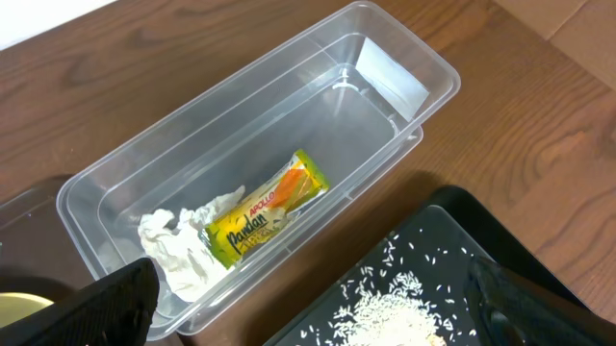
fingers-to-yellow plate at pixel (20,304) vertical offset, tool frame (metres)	0.140 down
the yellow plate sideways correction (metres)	0.242 to the left
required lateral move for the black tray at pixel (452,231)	right
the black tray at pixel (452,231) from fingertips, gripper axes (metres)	0.150 to the right, 0.117 down and 0.194 forward
